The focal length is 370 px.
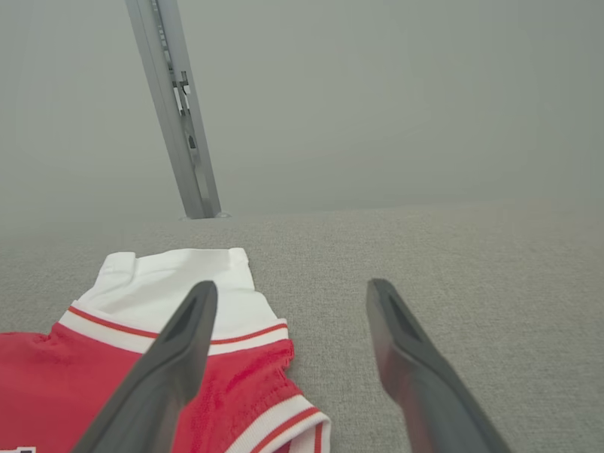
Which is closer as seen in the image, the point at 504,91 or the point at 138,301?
the point at 138,301

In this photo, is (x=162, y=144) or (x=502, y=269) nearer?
(x=502, y=269)

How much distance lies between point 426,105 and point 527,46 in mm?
167

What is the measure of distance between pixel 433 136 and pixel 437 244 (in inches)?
15.23

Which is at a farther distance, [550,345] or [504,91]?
[504,91]

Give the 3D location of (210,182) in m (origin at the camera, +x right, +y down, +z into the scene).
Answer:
(-0.177, -0.085, 0.723)

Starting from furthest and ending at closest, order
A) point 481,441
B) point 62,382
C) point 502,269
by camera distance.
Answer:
point 502,269, point 62,382, point 481,441

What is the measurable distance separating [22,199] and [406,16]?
791 mm

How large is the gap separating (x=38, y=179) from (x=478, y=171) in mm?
837

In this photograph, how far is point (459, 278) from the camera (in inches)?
11.37

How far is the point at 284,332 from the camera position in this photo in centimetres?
22.8

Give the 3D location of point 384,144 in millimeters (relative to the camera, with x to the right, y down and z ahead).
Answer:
(146, -145, 679)

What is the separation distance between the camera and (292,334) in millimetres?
246

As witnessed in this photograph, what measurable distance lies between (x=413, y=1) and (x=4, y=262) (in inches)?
25.17

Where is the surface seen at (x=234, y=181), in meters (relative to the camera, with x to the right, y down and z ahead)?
(-0.131, -0.086, 0.720)

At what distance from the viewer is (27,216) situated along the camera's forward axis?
0.75m

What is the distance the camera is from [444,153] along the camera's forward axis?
68.0 cm

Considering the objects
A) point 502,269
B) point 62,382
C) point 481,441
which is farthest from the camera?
point 502,269

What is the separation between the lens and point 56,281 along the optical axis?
31.3cm

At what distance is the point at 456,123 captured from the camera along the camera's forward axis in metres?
0.66

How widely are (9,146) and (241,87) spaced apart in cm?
46.5

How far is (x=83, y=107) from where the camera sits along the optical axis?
0.66 metres

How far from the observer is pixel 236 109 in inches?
26.18
